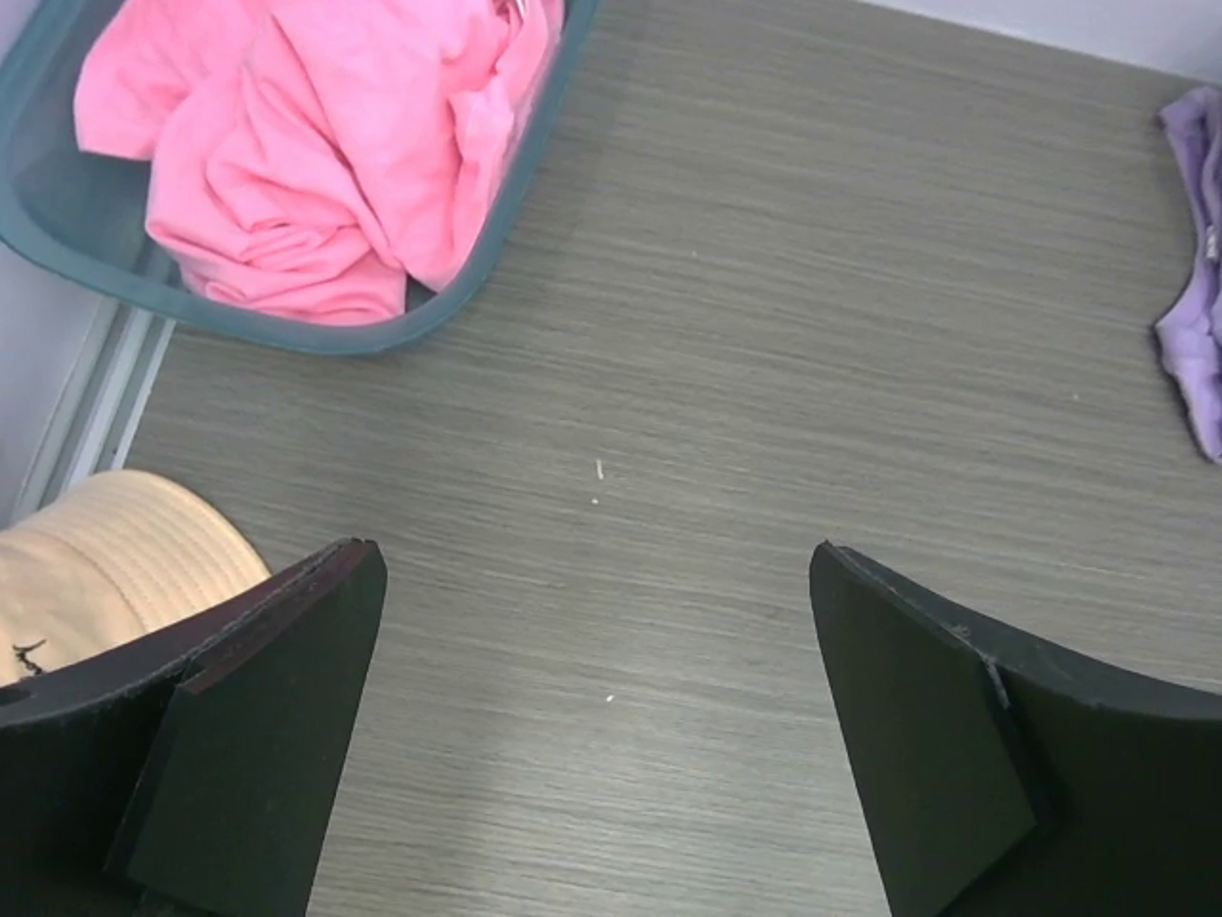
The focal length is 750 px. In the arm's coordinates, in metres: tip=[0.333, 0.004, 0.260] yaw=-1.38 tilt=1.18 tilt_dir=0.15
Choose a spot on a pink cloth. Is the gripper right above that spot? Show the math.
Pink cloth: pixel (325, 138)
Where the gripper would land: (556, 640)
Gap right in the image ≈ -0.123 m
Gap up in the image ≈ 0.246 m
Image right, in the arm's axes = (cos(yaw), sin(yaw)) = (cos(-1.38), sin(-1.38)) = (0.190, -0.982)
Image up, in the arm's axes = (-sin(yaw), cos(yaw)) = (0.982, 0.190)
Move = gap right * image right + gap up * image up = -0.123 * (0.190, -0.982) + 0.246 * (0.982, 0.190) = (0.218, 0.168) m
Target = tip + move = (0.333, 0.004) + (0.218, 0.168) = (0.551, 0.172) m
Distance to move = sqrt(0.218^2 + 0.168^2) = 0.275 m
Lined up (within 0.02 m)? 0.275 >= 0.02, so no
